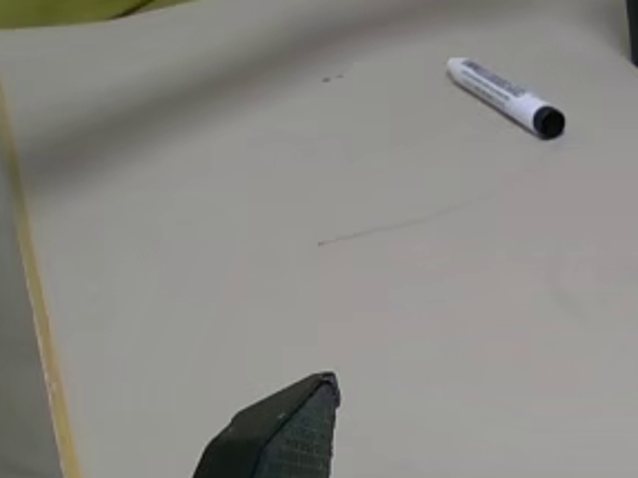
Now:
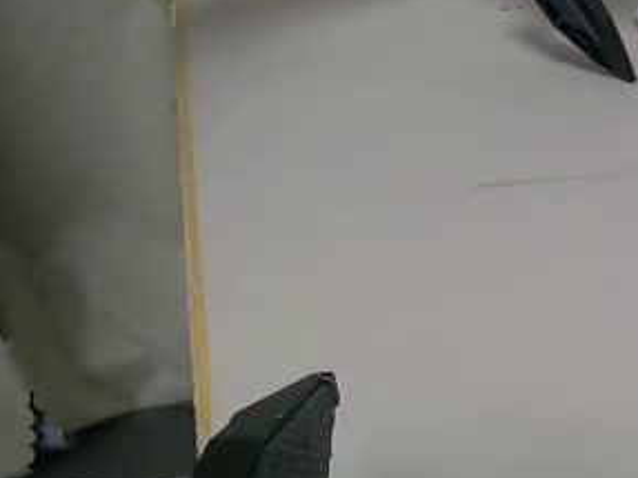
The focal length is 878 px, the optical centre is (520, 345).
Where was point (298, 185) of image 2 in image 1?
[145, 273]
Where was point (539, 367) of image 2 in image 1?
[391, 396]
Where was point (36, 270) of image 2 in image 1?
out of view
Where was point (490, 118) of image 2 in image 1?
[322, 182]
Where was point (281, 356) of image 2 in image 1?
[147, 432]
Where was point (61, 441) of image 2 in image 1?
out of view
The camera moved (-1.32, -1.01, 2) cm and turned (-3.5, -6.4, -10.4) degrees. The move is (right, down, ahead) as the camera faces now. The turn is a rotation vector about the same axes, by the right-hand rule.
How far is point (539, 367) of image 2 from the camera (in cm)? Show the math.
Same point in image 1: (391, 396)
Lens distortion: small
With the camera's turn undone = (391, 396) rotated by (3.5, 6.4, 10.4) degrees = (487, 327)
Shift in x = 487 - 539 = -52 px
Pixels from centre = 487 - 520 = -33 px
Depth = (focal length × move right - pixels from centre × move ahead) / shift = (878 × (-1.32) - (-33) × 2) / (-52) = (-1158.96 - (-66)) / (-52) = -1092.96 / (-52) = 21.0 cm
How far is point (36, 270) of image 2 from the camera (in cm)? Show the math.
Same point in image 1: out of view, so can't triangulate
Estimated depth ≈ 104.7 cm
